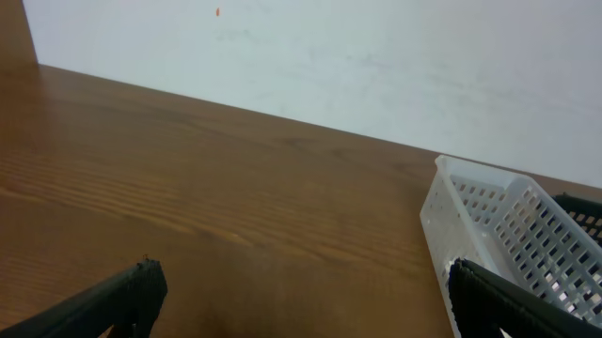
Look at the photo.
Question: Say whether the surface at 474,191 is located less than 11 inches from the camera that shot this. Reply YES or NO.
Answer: NO

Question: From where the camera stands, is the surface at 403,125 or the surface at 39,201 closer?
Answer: the surface at 39,201

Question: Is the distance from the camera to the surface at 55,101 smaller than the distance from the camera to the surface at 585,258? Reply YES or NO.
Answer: NO

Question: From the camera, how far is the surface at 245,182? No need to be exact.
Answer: 16 inches

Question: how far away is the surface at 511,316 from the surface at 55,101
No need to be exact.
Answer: 25 inches

